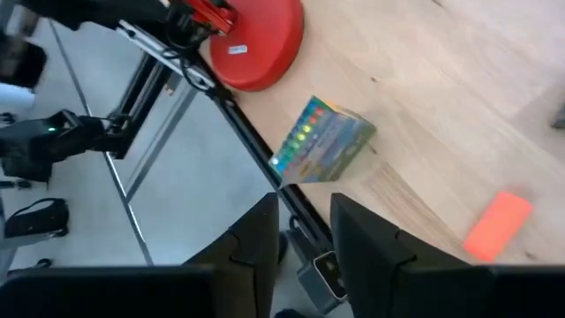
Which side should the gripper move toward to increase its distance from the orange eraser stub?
Left
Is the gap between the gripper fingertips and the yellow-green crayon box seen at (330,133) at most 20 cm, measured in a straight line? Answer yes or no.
Yes
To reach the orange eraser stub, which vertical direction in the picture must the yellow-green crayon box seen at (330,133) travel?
Down
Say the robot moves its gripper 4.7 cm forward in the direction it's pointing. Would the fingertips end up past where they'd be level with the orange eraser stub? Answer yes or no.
No
